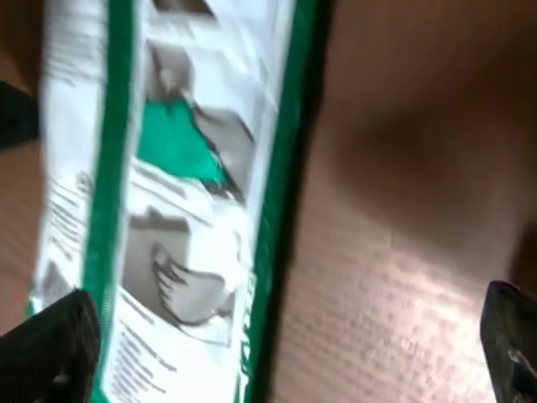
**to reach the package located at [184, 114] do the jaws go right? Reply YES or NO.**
NO

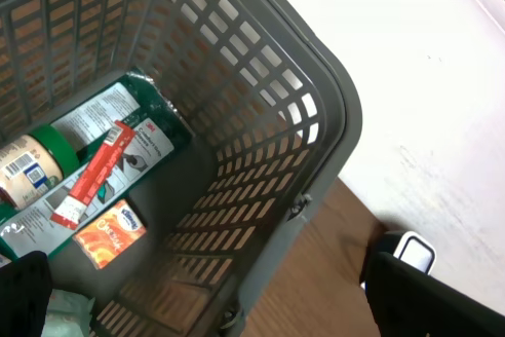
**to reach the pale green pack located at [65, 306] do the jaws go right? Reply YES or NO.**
NO

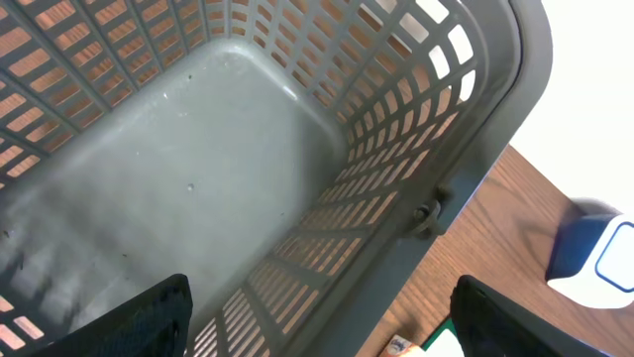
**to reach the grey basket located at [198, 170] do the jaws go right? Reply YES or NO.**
NO

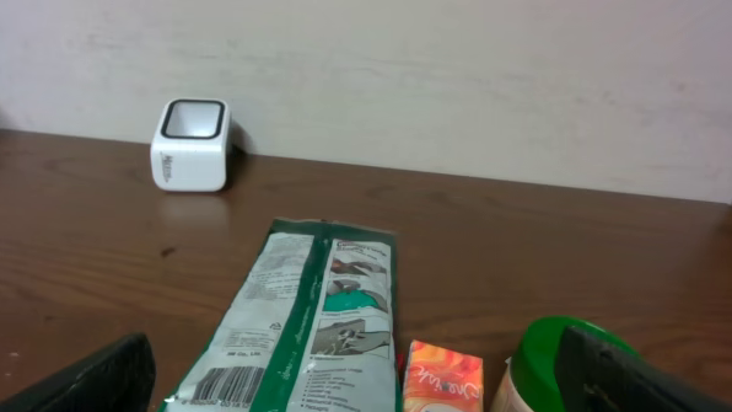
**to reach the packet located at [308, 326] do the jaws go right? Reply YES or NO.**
NO

